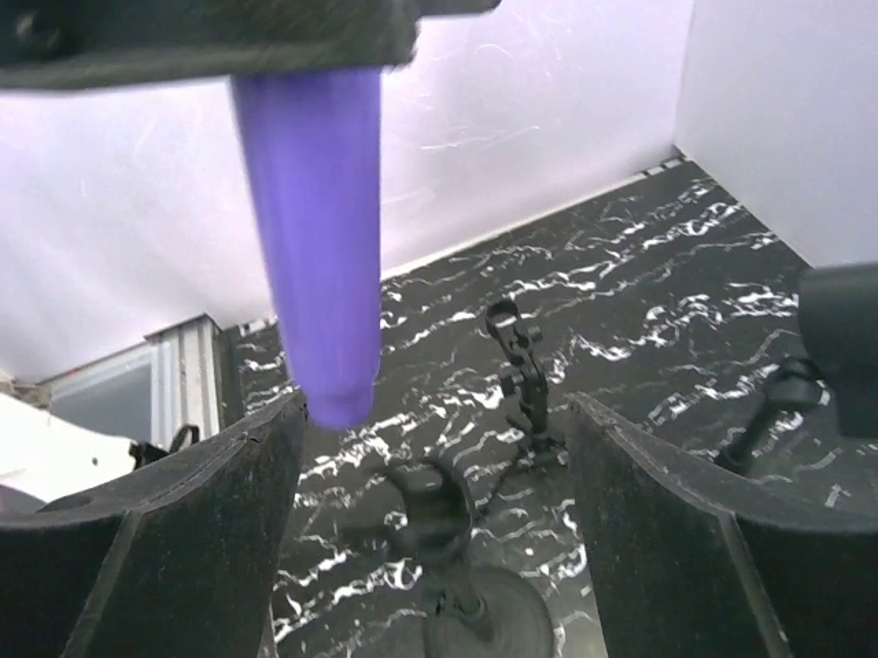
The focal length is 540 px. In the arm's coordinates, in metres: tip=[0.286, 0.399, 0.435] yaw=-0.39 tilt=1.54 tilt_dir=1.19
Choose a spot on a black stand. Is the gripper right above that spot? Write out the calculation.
Black stand: at (790, 390)
Going straight down, the gripper lands at: (473, 509)
Error right in the picture ≈ 0.160 m
Error up in the picture ≈ 0.071 m
Picture right, in the arm's axes = (cos(yaw), sin(yaw)) = (cos(-0.39), sin(-0.39)) = (0.925, -0.380)
Picture up, in the arm's axes = (-sin(yaw), cos(yaw)) = (0.380, 0.925)
Move = error right × picture right + error up × picture up = 0.160 × (0.925, -0.380) + 0.071 × (0.380, 0.925) = (0.175, 0.005) m
New position = tip + move = (0.286, 0.399) + (0.175, 0.005) = (0.461, 0.404) m
Length of the move = √(0.175² + 0.005²) = 0.175 m
Lined up (within 0.02 m)? 0.175 ≥ 0.02, so no
